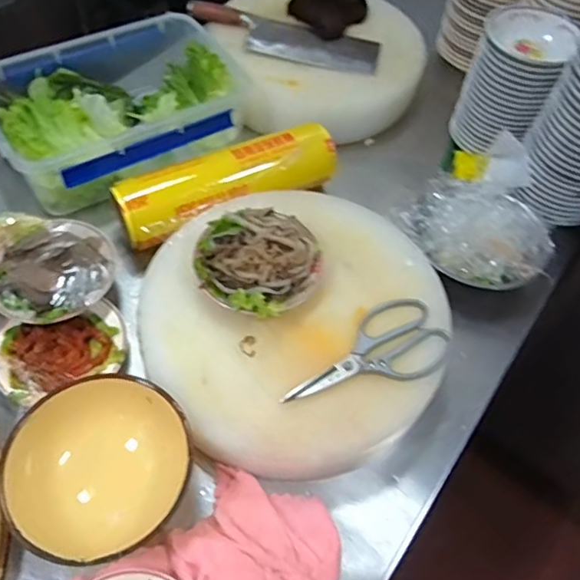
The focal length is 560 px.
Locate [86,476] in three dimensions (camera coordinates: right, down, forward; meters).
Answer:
(-0.199, 0.182, 0.552)

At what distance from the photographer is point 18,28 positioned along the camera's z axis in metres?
1.395

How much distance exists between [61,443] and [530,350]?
115.0cm

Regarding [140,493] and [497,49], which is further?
[497,49]

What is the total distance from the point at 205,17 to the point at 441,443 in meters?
0.750

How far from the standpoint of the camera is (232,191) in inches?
29.39

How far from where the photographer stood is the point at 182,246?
68.1 cm

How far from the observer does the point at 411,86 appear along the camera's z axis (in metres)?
0.929

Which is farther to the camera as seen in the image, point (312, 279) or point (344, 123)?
point (344, 123)

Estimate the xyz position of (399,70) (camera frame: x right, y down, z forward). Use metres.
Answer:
(0.179, -0.360, 0.922)

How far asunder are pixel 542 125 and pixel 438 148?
0.184 metres

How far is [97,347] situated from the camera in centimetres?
65.0

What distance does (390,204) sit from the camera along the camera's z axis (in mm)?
868

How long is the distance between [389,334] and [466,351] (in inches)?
5.28

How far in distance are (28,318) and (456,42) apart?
2.698 feet

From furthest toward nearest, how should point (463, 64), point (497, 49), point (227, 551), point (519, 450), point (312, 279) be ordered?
point (519, 450)
point (463, 64)
point (497, 49)
point (312, 279)
point (227, 551)

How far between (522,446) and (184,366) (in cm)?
109.8

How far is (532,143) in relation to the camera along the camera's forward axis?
2.478ft

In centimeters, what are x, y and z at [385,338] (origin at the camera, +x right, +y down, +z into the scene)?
(10.6, 5.4, 63.0)

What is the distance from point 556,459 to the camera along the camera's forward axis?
4.576 feet

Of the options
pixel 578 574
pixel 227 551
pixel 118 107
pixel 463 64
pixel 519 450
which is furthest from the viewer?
pixel 519 450

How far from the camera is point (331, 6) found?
920 millimetres

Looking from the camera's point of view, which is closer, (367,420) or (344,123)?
(367,420)
